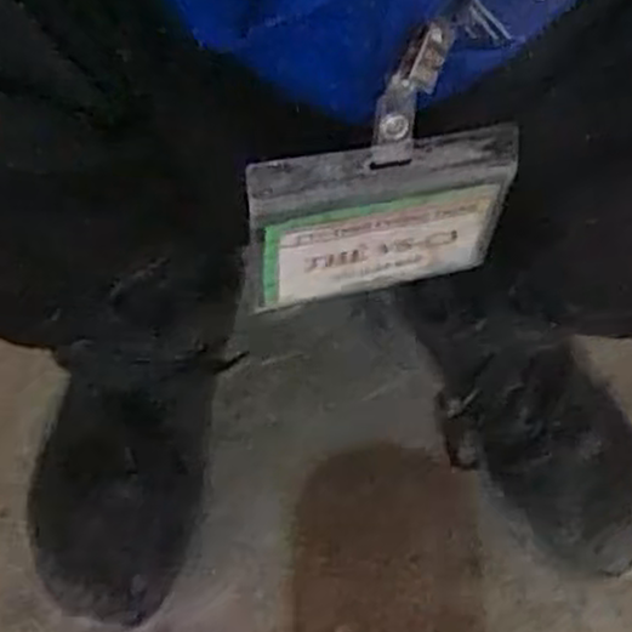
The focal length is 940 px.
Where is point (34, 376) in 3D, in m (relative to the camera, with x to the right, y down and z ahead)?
(-0.183, 0.039, 0.624)

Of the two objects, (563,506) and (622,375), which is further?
(622,375)

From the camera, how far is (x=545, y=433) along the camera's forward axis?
534mm

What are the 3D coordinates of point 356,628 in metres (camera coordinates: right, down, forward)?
(0.023, 0.175, 0.532)

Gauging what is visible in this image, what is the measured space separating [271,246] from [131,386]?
0.666 feet

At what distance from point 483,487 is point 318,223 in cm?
28.3

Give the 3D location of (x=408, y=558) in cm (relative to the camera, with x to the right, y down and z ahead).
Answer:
(5.4, 14.2, 55.4)

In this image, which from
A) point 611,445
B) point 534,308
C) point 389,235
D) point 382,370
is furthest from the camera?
point 382,370

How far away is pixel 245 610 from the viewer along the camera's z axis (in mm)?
538

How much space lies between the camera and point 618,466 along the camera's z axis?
54.1 centimetres

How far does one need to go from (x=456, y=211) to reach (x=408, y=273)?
41 millimetres

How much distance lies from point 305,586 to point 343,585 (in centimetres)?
2.2

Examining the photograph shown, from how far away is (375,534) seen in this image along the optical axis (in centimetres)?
56.5

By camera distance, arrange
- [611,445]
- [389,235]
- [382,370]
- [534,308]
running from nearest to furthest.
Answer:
[389,235] → [534,308] → [611,445] → [382,370]

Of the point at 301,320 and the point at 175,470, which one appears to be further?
the point at 301,320

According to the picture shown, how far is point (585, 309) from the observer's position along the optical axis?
47.3 centimetres

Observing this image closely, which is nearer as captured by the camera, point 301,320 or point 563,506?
point 563,506

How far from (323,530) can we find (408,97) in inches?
13.04

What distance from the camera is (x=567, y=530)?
1.723 ft

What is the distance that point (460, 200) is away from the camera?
352mm

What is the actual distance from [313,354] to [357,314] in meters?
0.04

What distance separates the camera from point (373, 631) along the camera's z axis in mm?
531

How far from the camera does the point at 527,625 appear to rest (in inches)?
20.98
